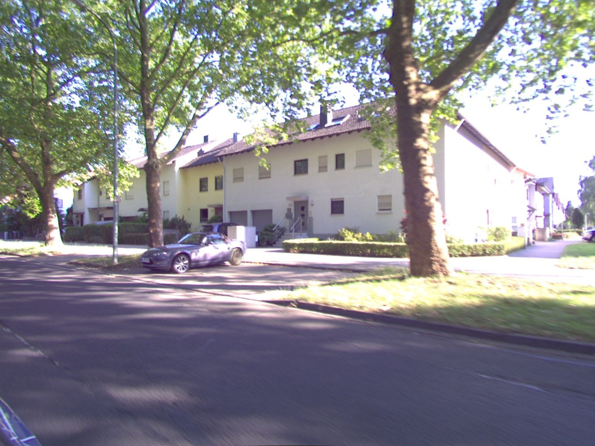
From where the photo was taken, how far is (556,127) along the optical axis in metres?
9.74

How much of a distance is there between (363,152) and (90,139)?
15908 mm

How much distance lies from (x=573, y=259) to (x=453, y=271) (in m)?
9.46

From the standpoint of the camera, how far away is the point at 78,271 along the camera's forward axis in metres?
13.2

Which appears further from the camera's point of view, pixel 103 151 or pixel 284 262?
pixel 103 151

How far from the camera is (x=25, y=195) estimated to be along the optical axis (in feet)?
144

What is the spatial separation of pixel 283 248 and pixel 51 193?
14.5 meters

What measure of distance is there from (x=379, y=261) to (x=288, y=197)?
12.2m

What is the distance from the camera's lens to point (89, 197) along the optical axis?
4245 cm

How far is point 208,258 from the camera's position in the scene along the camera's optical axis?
1252 centimetres

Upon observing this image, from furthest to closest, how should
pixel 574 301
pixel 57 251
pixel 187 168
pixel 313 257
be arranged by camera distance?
1. pixel 187 168
2. pixel 57 251
3. pixel 313 257
4. pixel 574 301

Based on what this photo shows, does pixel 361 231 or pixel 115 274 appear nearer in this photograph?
pixel 115 274

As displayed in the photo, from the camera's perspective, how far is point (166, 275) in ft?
37.9

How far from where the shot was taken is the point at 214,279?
10441 mm

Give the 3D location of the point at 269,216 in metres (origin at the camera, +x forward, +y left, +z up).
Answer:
(26.70, 2.01, 0.47)

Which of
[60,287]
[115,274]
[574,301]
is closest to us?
[574,301]

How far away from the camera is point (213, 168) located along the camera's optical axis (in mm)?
32395

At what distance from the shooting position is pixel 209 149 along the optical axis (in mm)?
37031

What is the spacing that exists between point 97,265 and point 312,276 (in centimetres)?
838

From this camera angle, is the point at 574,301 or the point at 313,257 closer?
the point at 574,301

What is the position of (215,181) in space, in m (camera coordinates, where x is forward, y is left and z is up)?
(32.39, 7.23, 3.54)

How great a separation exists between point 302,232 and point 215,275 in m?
12.5

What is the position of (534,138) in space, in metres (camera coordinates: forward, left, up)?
(9.82, -6.21, 2.16)
